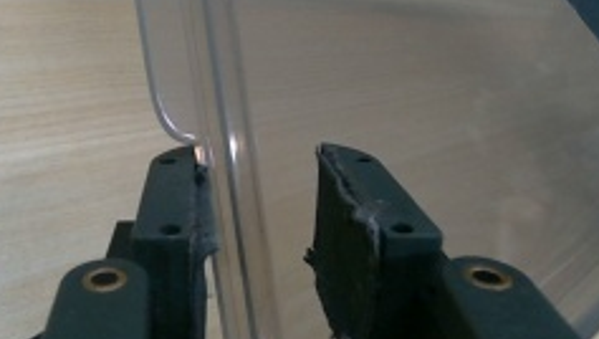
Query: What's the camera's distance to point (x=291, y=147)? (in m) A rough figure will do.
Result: 0.20 m
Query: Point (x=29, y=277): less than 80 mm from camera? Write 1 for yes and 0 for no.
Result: 0
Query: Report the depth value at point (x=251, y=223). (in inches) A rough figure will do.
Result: 4 in
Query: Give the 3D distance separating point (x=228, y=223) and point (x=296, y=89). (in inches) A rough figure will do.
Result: 5 in
